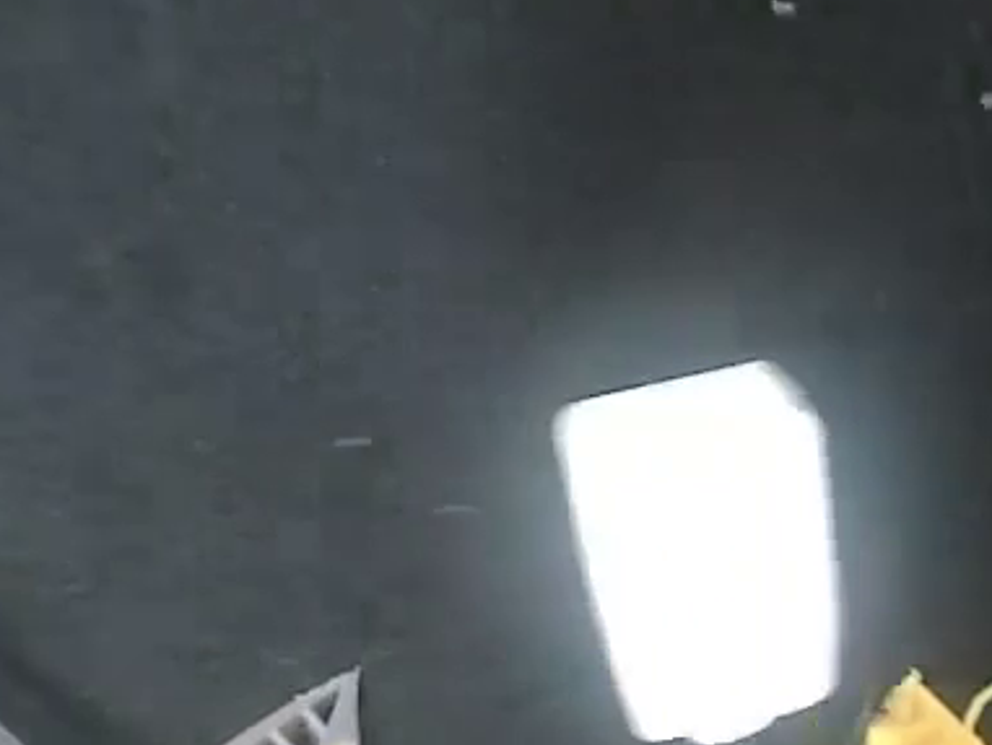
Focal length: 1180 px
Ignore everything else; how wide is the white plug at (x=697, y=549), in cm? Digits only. 3.7
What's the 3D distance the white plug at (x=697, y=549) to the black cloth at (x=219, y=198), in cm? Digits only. 8.1
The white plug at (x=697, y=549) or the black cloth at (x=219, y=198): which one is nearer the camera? black cloth
